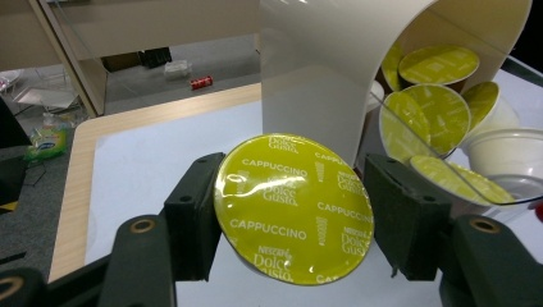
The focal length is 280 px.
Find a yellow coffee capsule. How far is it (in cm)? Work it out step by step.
Location: (292, 207)
Endpoints: (215, 209), (370, 209)
Apparent span = 370 - 215 = 155 px
Actual span: about 5.0 cm
Depth = focal length * actual span / apparent span = 280 * 5.0 / 155 = 9.0 cm
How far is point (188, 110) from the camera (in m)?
0.464
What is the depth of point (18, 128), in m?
1.291
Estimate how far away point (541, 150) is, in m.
0.157
